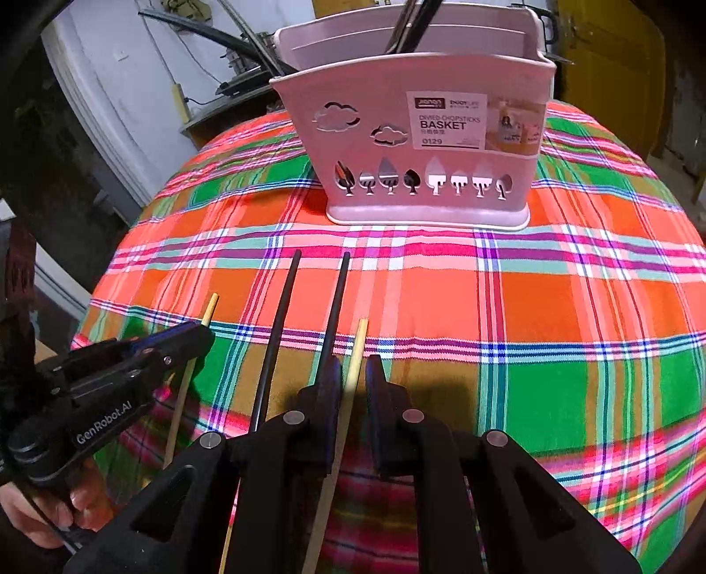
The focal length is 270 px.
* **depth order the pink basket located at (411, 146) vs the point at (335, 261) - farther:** the point at (335, 261)
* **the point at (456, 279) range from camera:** 13.9 cm
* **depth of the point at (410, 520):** 8.2 cm
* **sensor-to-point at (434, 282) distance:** 14.1 cm
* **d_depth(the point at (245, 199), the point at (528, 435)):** 14.1 cm
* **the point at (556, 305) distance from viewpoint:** 11.3 cm
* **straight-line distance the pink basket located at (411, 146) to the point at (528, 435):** 15.1 cm
